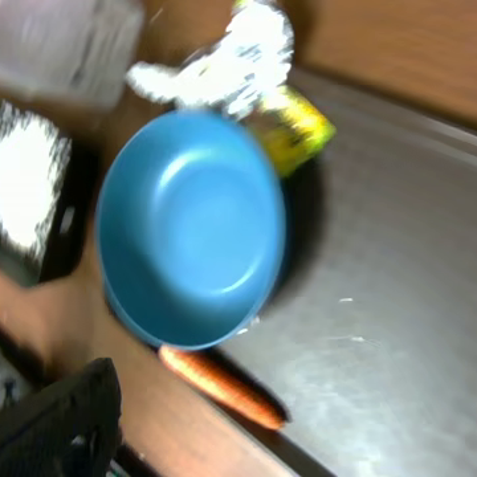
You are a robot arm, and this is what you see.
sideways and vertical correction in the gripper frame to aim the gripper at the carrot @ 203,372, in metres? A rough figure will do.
The in-plane displacement from the gripper axis to the carrot @ 203,372 amounts to 0.08 metres to the left and 0.20 metres down.
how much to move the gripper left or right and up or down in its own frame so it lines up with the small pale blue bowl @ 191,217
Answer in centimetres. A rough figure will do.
It's 10 centimetres to the left and 9 centimetres down.
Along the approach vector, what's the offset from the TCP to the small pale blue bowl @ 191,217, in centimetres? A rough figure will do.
That'd be 31 centimetres.
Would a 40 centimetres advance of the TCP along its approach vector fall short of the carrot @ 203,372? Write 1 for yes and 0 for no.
0
